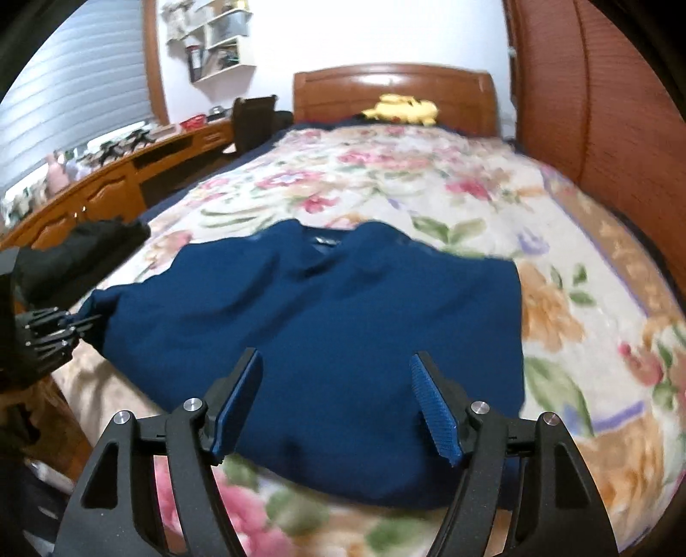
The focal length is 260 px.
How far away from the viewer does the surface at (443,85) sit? 129.1 cm
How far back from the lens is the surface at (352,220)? 47.6 cm
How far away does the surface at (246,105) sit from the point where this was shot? 111.5 cm
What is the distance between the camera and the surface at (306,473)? 13.5 cm
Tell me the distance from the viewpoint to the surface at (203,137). 140.9 cm
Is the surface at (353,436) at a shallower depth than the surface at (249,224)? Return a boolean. true
